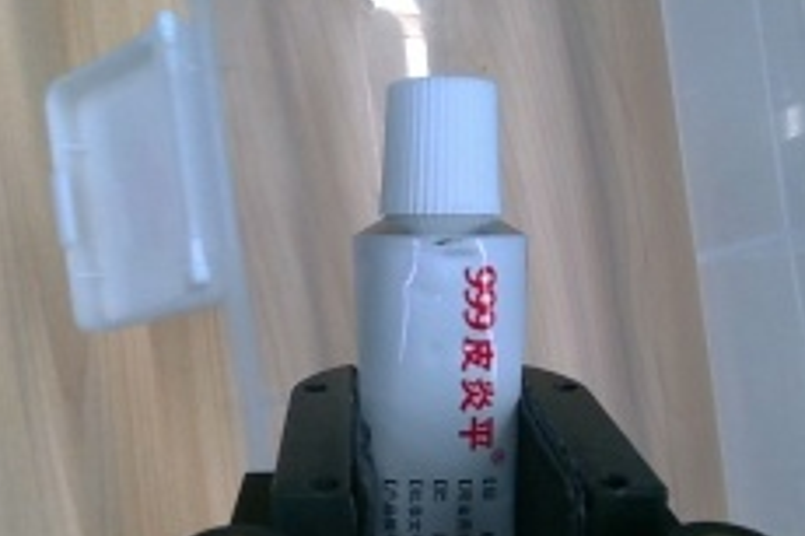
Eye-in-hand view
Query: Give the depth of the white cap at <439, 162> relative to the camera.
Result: It's about 3.6 in away.
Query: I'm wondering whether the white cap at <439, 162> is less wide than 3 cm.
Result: yes
